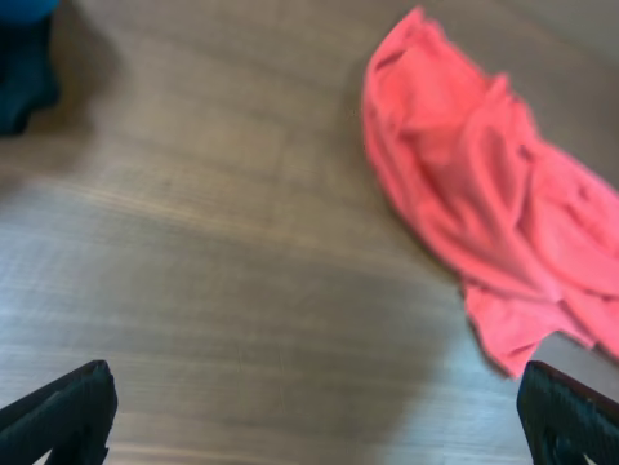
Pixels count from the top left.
<question>Would you say the red cloth at (553, 249) is left or right of the gripper? Tell me briefly.</question>
<answer>To center on the red cloth at (553, 249), the arm must translate right.</answer>
<question>How far away from the viewer does the red cloth at (553, 249) sit? [mm] No need to be exact. Tell me briefly.</question>
<answer>From the lens, the red cloth at (553, 249) is about 395 millimetres away.</answer>
